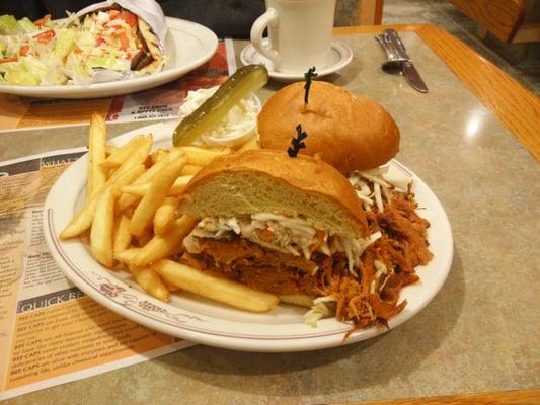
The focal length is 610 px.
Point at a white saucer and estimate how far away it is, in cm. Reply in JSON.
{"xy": [331, 66], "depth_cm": 75.3}
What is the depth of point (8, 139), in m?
0.641
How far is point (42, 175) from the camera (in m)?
0.574
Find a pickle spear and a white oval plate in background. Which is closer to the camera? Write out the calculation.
Pickle spear: at (220, 103), depth ≈ 52.5 cm
White oval plate in background: at (217, 314), depth ≈ 40.9 cm
Compare the depths: 40.9 < 52.5
Answer: white oval plate in background
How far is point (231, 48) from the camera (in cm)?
84.6
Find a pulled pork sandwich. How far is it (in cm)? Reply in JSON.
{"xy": [301, 235], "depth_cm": 39.8}
